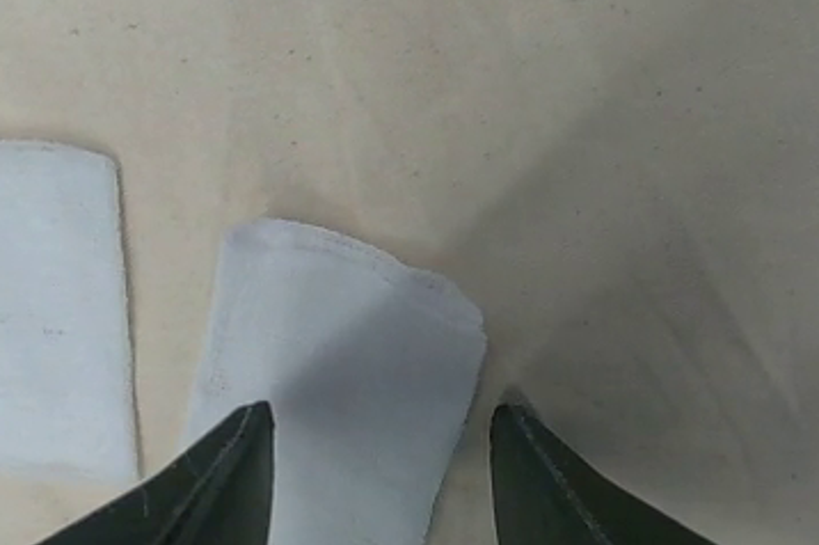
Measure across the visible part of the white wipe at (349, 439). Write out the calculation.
Actual size ≈ 4.7 cm
Edges: (196, 386), (444, 472)
Apparent size = √((444 − 196)² + (472 − 386)²) = 262 px
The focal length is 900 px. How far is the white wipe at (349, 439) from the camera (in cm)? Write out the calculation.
Depth = focal length × actual size ÷ apparent size = 900 × 4.7 ÷ 262 = 16.1 cm
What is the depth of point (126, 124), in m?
0.151
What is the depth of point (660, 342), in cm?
13.3
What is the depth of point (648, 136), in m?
0.124
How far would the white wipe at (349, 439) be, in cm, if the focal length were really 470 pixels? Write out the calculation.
Depth = focal length × actual size ÷ apparent size = 470 × 4.7 ÷ 262 = 8.4 cm
